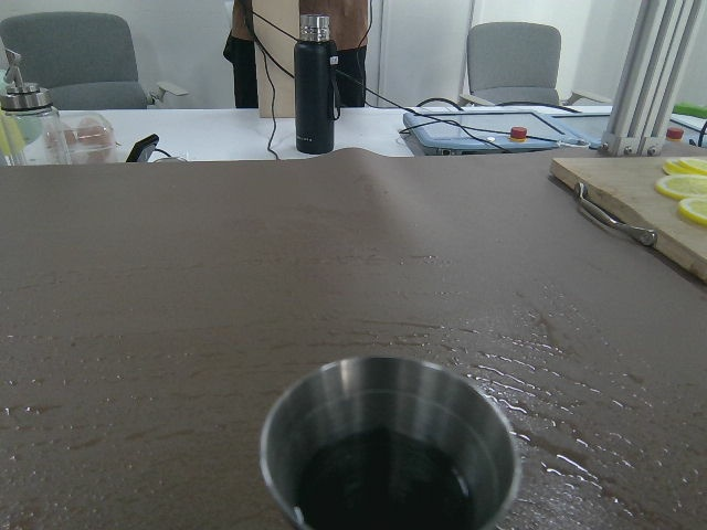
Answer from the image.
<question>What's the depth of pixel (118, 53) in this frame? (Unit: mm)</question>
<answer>About 1957 millimetres.</answer>
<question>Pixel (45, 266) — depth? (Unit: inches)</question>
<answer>The depth is 14.5 inches.</answer>
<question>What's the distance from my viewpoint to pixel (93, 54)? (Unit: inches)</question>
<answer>Around 75.0 inches.</answer>
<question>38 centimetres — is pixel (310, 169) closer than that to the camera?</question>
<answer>No</answer>
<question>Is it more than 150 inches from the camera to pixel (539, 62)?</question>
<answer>No</answer>
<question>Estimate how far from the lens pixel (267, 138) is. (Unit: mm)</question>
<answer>Maybe 1009 millimetres.</answer>
